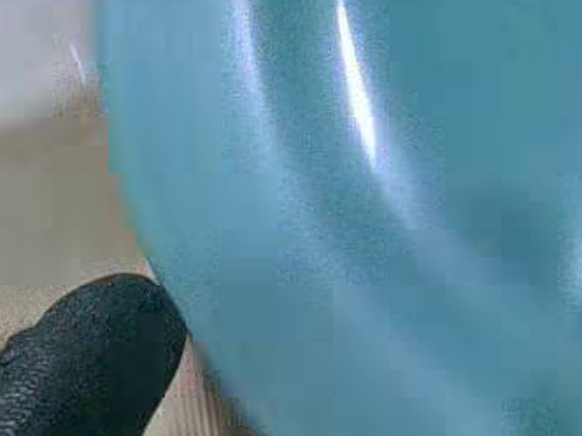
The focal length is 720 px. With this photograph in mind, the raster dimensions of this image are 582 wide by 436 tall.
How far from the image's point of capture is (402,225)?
11.6 centimetres

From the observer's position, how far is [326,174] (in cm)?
12.0

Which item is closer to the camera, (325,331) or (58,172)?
(325,331)

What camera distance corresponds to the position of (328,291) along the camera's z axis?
114 millimetres

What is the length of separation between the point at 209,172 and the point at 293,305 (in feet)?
0.086

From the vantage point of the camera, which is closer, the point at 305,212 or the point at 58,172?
the point at 305,212

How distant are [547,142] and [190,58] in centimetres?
6.2

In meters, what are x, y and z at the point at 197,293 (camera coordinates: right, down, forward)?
(-0.014, 0.012, 0.111)

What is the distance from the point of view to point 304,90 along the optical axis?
12.2 cm

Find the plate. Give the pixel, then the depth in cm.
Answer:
(474, 98), 12.3 cm

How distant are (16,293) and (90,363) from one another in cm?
13.2

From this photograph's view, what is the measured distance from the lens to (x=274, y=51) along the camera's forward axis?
0.407 ft

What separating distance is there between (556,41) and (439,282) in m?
0.047

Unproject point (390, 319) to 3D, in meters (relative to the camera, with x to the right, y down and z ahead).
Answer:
(0.015, 0.016, 0.110)

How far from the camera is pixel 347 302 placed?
0.113 m

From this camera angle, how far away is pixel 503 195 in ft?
0.381

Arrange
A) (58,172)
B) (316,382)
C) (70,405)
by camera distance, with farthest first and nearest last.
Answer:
1. (58,172)
2. (316,382)
3. (70,405)

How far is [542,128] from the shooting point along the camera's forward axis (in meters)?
0.119
